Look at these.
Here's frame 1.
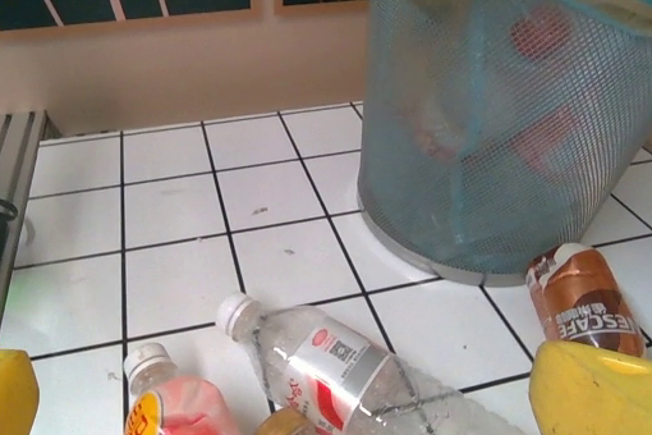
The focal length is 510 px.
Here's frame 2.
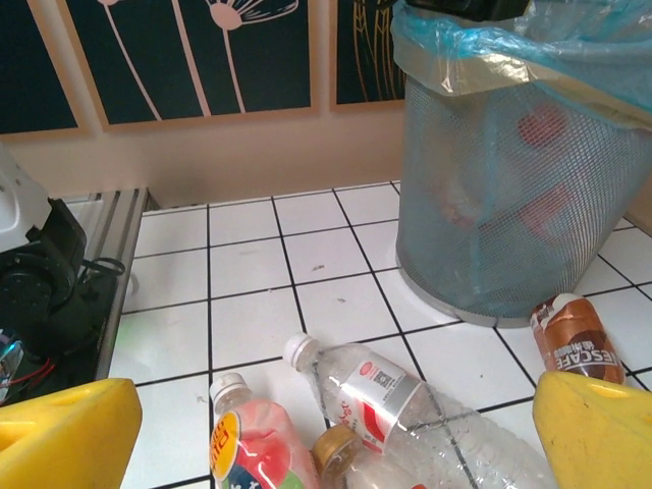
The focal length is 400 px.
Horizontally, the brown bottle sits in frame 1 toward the right.
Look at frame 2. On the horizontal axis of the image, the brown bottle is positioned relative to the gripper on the right.
